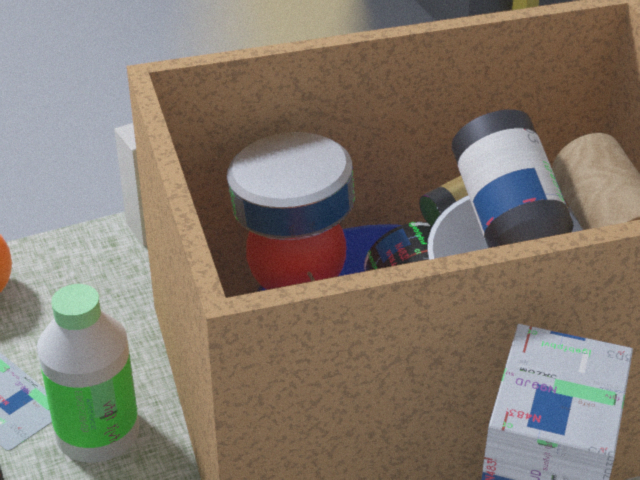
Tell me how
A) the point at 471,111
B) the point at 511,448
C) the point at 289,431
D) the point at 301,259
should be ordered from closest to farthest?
the point at 511,448 → the point at 289,431 → the point at 301,259 → the point at 471,111

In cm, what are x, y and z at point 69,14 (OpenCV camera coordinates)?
(-57.0, -51.3, 271.1)

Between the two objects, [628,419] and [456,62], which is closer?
[628,419]

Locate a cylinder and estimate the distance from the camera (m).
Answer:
[598,181], 0.744 m

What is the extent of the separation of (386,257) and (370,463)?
0.524 feet

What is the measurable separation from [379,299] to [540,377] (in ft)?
0.307

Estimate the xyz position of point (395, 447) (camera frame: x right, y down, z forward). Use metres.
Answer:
(0.045, 0.125, 0.718)

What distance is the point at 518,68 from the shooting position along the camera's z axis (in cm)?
88.2

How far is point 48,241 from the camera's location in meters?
1.006

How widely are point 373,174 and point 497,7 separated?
5.742 feet

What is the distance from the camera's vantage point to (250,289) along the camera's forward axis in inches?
37.10

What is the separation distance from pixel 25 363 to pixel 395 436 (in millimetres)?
323

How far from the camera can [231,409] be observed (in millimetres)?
657

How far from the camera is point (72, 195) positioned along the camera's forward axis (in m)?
2.182

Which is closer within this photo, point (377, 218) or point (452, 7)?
point (377, 218)

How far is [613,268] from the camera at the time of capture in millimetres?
674

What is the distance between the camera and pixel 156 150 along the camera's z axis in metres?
0.726

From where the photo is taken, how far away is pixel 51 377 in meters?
0.776
